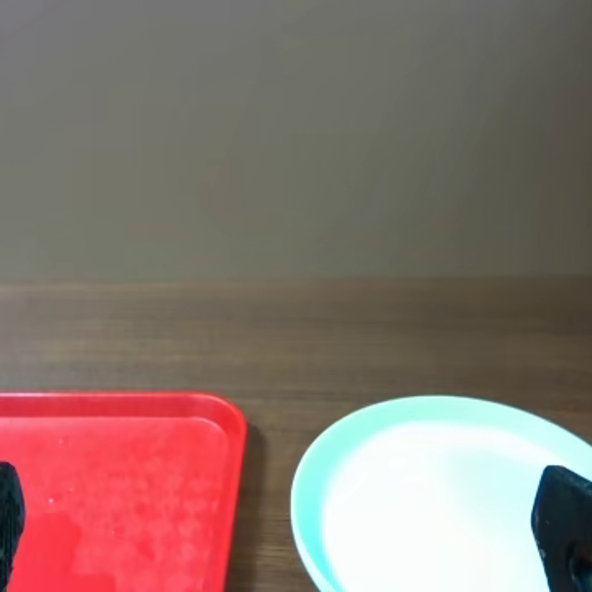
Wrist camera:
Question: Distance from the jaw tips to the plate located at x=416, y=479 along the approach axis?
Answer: 185 mm more.

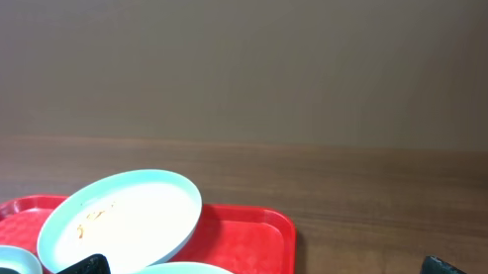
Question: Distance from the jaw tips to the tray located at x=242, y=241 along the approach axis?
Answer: 223 mm more.

